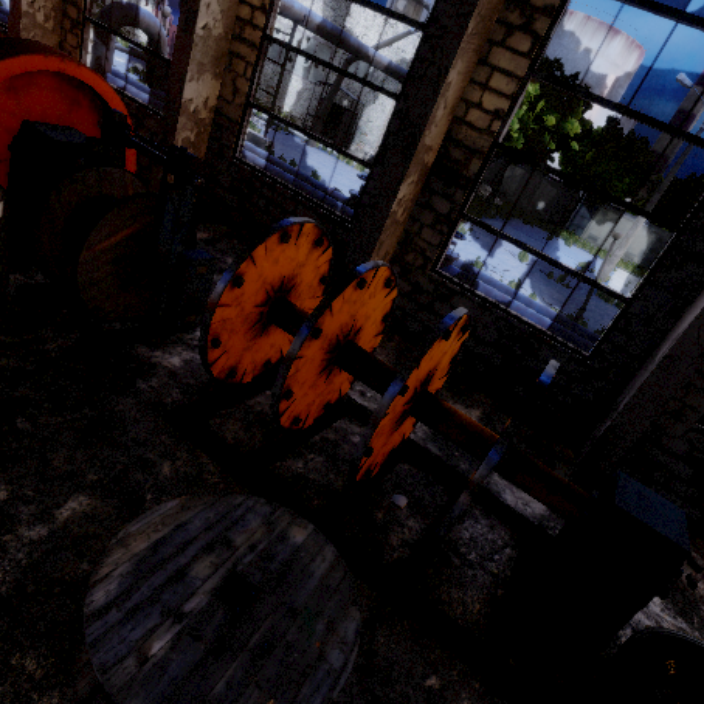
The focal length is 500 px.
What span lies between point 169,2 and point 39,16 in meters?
20.4

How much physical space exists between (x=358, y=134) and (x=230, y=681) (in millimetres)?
34770

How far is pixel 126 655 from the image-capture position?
2.37 metres

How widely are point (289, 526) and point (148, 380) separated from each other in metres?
2.79

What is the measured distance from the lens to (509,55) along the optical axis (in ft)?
23.1

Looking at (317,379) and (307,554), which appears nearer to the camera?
(307,554)

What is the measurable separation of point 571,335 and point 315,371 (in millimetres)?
7644

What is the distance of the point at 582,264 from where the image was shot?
3043 cm

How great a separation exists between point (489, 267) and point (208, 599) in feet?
61.2

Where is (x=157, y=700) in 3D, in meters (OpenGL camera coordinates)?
(-0.92, -1.64, -2.25)

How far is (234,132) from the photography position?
31.3 feet

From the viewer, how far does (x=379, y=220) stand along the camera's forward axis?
7.66 m

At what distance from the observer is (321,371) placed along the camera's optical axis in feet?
16.1

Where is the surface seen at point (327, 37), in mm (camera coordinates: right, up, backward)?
(-961, 12713, -21139)

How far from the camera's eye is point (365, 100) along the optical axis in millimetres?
32695

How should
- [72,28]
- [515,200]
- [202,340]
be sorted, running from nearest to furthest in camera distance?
[202,340] < [72,28] < [515,200]

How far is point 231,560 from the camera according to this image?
304 centimetres

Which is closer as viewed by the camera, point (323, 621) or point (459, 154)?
point (323, 621)

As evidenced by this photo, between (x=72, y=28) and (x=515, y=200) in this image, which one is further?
(x=515, y=200)

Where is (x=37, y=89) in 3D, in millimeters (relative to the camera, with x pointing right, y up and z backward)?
(-3815, 3170, -6347)

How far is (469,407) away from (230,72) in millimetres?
7283

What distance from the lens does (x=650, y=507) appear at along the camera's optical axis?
3.91 m

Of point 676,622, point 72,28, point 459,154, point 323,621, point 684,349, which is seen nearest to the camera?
point 323,621
